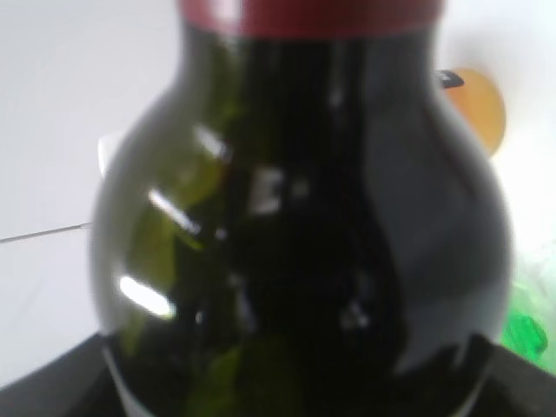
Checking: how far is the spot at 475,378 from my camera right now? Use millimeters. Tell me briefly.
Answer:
The distance between the lens and the spot at 475,378 is 73 mm.
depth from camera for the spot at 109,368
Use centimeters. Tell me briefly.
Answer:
The distance from the camera to the spot at 109,368 is 7.5 cm.
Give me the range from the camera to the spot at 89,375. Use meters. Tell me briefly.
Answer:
The camera is separated from the spot at 89,375 by 0.072 m.
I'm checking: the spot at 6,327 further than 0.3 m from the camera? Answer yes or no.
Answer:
Yes.
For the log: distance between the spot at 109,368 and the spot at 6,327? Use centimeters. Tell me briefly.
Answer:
The straight-line distance between the spot at 109,368 and the spot at 6,327 is 37.6 cm.
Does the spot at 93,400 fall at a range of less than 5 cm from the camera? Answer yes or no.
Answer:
No.
